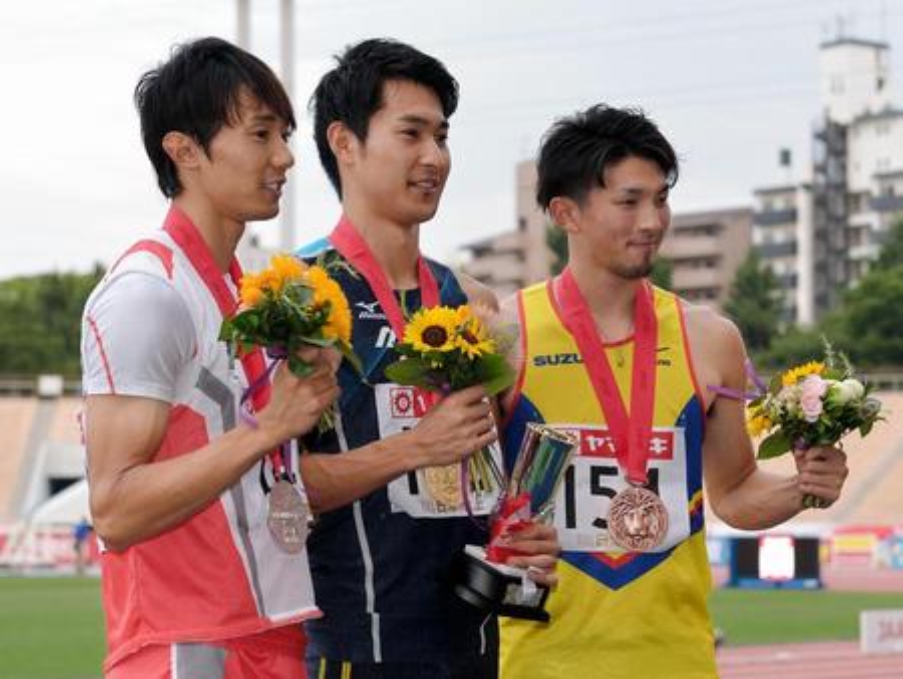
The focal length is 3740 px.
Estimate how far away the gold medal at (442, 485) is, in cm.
729.2
